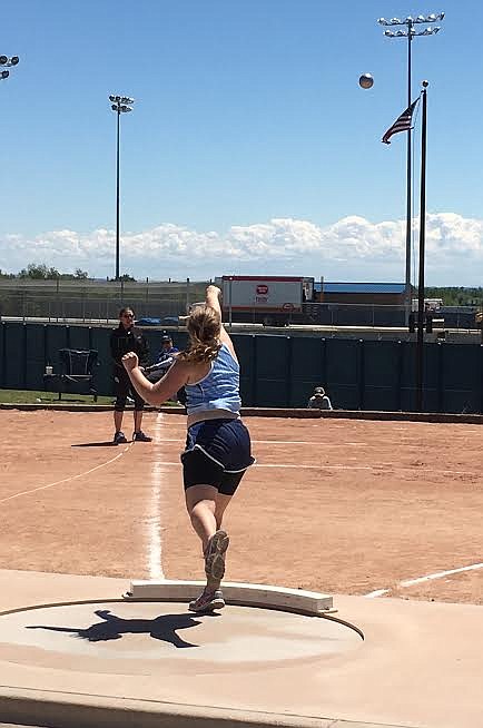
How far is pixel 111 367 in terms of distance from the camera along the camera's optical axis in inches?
1471

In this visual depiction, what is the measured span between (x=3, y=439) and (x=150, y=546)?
8.02 meters

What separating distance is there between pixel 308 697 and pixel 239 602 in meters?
1.85

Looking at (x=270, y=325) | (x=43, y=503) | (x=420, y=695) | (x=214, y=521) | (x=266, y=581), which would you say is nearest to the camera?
(x=420, y=695)

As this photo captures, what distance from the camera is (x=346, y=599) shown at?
24.9 ft

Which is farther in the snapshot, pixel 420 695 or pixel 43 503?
pixel 43 503

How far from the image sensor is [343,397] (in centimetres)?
3391

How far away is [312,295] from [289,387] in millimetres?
41407

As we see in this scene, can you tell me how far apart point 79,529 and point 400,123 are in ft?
93.2

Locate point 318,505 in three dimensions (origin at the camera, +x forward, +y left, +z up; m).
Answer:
(12.12, -0.74, -1.36)

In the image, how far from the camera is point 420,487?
13.5 m

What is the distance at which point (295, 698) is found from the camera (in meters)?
5.51

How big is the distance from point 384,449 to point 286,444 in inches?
51.6

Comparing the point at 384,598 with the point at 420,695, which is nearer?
the point at 420,695

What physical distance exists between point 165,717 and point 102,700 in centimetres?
31

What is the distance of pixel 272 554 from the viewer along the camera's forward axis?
9.55 metres

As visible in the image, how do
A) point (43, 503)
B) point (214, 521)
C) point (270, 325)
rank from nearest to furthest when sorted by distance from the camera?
point (214, 521) < point (43, 503) < point (270, 325)

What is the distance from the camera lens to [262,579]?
28.6 feet

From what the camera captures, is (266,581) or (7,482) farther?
(7,482)

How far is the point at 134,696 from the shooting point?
5500mm

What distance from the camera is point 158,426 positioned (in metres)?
18.8

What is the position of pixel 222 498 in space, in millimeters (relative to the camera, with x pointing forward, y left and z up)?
(7059, 109, -747)

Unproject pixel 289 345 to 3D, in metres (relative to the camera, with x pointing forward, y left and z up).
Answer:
(34.59, -1.32, 0.50)
